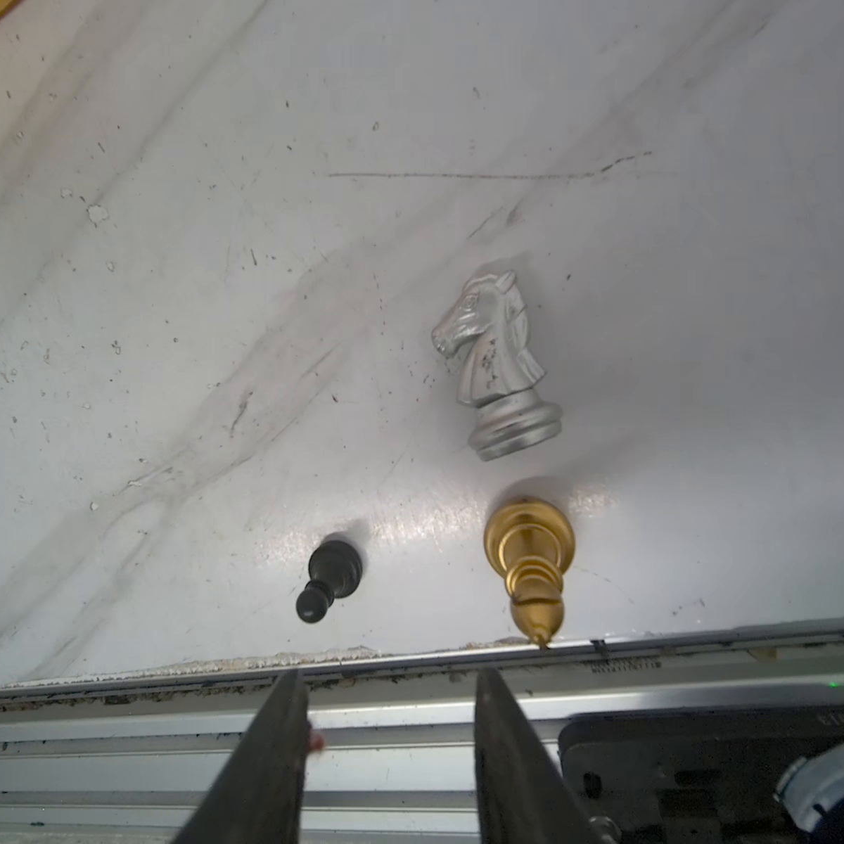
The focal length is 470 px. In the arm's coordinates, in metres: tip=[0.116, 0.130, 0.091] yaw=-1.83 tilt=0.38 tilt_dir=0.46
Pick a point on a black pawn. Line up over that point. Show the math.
Black pawn: at (330, 577)
Going straight down, the gripper lands at: (450, 528)
Offset right in the picture ≈ -0.042 m
Offset up in the picture ≈ -0.017 m
Picture right, in the arm's axes = (cos(yaw), sin(yaw)) = (cos(-1.83), sin(-1.83)) = (-0.256, -0.967)
Picture up, in the arm's axes = (-sin(yaw), cos(yaw)) = (0.967, -0.256)
Move = offset right × picture right + offset up × picture up = -0.042 × (-0.256, -0.967) + (-0.017) × (0.967, -0.256) = (-0.006, 0.045) m
New position = tip + move = (0.116, 0.130) + (-0.006, 0.045) = (0.110, 0.175) m
Length of the move = √((-0.006)² + 0.045²) = 0.045 m
Lined up to begin with (within 0.02 m)? 0.045 ≥ 0.02, so no
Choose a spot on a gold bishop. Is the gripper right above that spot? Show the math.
Gold bishop: at (530, 567)
Going straight down, the gripper lands at: (450, 528)
Offset right in the picture ≈ 0.028 m
Offset up in the picture ≈ 0.005 m (measured parallel to the ground, though from here the point appears below the landing spot)
Picture right, in the arm's axes = (cos(yaw), sin(yaw)) = (cos(-1.83), sin(-1.83)) = (-0.256, -0.967)
Picture up, in the arm's axes = (-sin(yaw), cos(yaw)) = (0.967, -0.256)
Move = offset right × picture right + offset up × picture up = 0.028 × (-0.256, -0.967) + 0.005 × (0.967, -0.256) = (-0.002, -0.028) m
New position = tip + move = (0.116, 0.130) + (-0.002, -0.028) = (0.114, 0.102) m
Length of the move = √((-0.002)² + (-0.028)²) = 0.028 m
Lined up (within 0.02 m)? 0.028 ≥ 0.02, so no
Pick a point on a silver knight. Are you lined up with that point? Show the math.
Silver knight: at (499, 366)
Going straight down, the gripper lands at: (450, 528)
Offset right in the picture ≈ 0.015 m
Offset up in the picture ≈ 0.056 m
Picture right, in the arm's axes = (cos(yaw), sin(yaw)) = (cos(-1.83), sin(-1.83)) = (-0.256, -0.967)
Picture up, in the arm's axes = (-sin(yaw), cos(yaw)) = (0.967, -0.256)
Move = offset right × picture right + offset up × picture up = 0.015 × (-0.256, -0.967) + 0.056 × (0.967, -0.256) = (0.050, -0.029) m
New position = tip + move = (0.116, 0.130) + (0.050, -0.029) = (0.166, 0.101) m
Length of the move = √(0.050² + (-0.029)²) = 0.058 m
Lined up (within 0.02 m)? 0.058 ≥ 0.02, so no
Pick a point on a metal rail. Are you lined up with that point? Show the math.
Metal rail: at (26, 723)
Going straight down, the gripper lands at: (450, 528)
Offset right in the picture ≈ -0.222 m
Offset up in the picture ≈ -0.129 m
Picture right, in the arm's axes = (cos(yaw), sin(yaw)) = (cos(-1.83), sin(-1.83)) = (-0.256, -0.967)
Picture up, in the arm's axes = (-sin(yaw), cos(yaw)) = (0.967, -0.256)
Move = offset right × picture right + offset up × picture up = -0.222 × (-0.256, -0.967) + (-0.129) × (0.967, -0.256) = (-0.068, 0.248) m
New position = tip + move = (0.116, 0.130) + (-0.068, 0.248) = (0.048, 0.378) m
Length of the move = √((-0.068)² + 0.248²) = 0.257 m
Lined up (within 0.02 m)? 0.257 ≥ 0.02, so no
